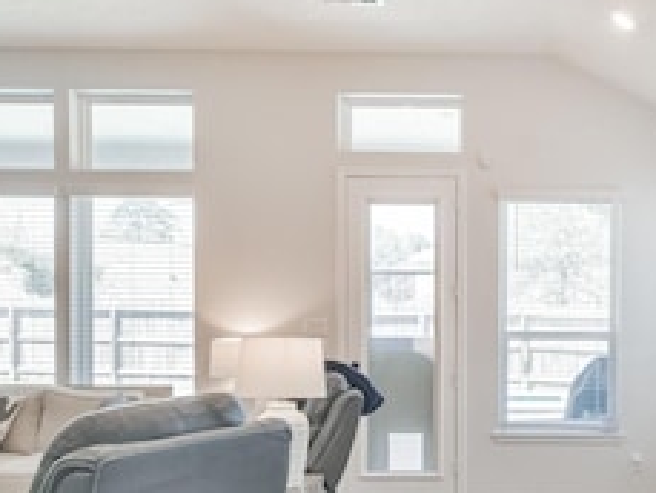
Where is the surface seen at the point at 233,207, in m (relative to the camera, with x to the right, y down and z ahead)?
(-0.57, -0.24, 5.97)

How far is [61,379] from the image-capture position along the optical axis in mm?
6143

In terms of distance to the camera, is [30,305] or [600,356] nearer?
[600,356]

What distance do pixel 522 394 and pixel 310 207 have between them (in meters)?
1.91

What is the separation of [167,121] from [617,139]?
3109 millimetres

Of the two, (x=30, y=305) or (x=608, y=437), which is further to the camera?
(x=30, y=305)

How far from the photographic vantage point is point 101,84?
6267 mm

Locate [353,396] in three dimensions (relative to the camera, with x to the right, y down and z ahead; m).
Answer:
(0.13, 0.67, 3.66)

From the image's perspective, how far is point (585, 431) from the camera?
17.1 ft

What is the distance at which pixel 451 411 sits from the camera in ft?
17.9

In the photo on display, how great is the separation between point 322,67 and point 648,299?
271cm

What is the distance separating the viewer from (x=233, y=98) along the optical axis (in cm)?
605

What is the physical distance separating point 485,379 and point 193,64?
9.53 ft

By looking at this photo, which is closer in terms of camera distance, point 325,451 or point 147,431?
point 147,431

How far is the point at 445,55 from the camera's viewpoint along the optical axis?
5.71 m

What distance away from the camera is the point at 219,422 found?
8.21 ft

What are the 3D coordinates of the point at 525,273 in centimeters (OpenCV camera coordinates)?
(134, 18, 546)

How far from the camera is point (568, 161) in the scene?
5424 millimetres

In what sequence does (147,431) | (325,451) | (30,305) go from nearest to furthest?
1. (147,431)
2. (325,451)
3. (30,305)

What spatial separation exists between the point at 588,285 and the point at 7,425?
3.71 metres

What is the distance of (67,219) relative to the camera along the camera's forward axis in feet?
20.6

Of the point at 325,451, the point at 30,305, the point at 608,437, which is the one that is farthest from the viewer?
the point at 30,305

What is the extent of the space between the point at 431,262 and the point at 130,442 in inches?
144
